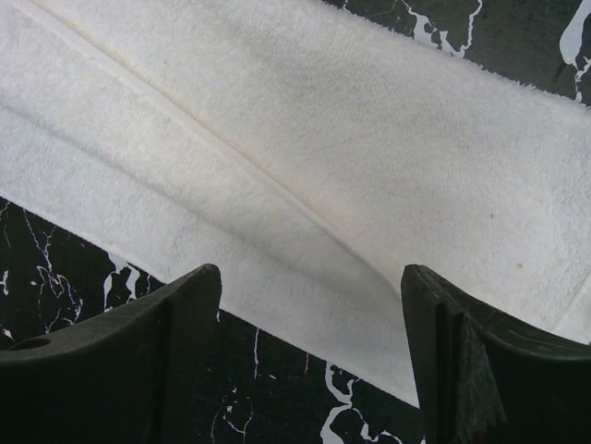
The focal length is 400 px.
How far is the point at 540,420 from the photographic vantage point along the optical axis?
0.186ft

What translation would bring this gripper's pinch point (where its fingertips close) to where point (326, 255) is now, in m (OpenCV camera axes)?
(0.010, -0.002, 0.051)

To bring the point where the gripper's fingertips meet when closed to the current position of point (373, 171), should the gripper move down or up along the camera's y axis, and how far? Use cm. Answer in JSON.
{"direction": "up", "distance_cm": 4.2}

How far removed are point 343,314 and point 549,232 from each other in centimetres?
10.6

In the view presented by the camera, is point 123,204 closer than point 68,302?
Yes

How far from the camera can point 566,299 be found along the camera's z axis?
176mm

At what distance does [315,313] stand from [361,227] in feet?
0.173

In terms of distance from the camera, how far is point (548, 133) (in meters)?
0.163

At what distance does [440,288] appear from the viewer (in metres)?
0.111

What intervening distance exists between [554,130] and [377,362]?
13.9cm

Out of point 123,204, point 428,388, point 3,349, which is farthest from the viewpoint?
point 3,349

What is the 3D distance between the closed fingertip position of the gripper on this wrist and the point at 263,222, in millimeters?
61

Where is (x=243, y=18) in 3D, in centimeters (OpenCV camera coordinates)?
(-2.3, -9.2, 18.3)

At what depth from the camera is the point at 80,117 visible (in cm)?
21.1

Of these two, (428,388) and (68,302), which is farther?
(68,302)

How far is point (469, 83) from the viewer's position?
0.166 meters

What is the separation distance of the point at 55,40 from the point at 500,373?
237 millimetres

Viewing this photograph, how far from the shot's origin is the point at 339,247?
0.197m

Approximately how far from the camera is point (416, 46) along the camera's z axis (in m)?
0.168

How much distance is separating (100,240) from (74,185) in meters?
0.032

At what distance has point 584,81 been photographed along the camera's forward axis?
155mm

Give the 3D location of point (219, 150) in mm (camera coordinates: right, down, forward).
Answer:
(-37, -35, 200)

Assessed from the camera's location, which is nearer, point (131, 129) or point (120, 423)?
point (120, 423)

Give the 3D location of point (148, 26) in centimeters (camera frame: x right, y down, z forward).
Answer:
(-6.8, -9.2, 19.4)

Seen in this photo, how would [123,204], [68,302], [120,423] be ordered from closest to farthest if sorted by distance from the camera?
[120,423] → [123,204] → [68,302]

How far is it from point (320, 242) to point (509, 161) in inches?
3.73

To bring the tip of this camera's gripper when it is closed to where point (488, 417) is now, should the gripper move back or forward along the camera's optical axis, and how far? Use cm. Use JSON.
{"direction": "back", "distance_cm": 7.9}
